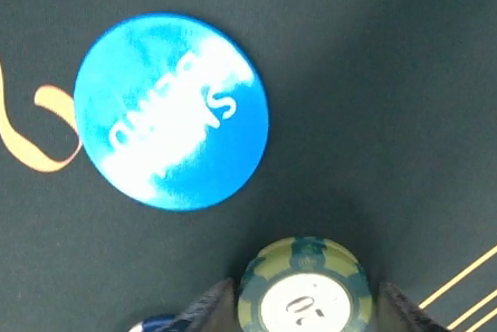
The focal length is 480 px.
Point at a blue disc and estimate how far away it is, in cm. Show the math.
Pixel: (171, 106)
Endpoints: (98, 39), (243, 184)
Size in the image = √((243 - 98)² + (184 - 39)²) = 205 px
Real size ≈ 5.1 cm
Depth = focal length · real size / size in the image = 480 · 5.1 / 205 = 11.9 cm
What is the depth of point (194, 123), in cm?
12.6
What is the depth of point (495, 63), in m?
0.125
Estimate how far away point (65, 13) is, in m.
0.120
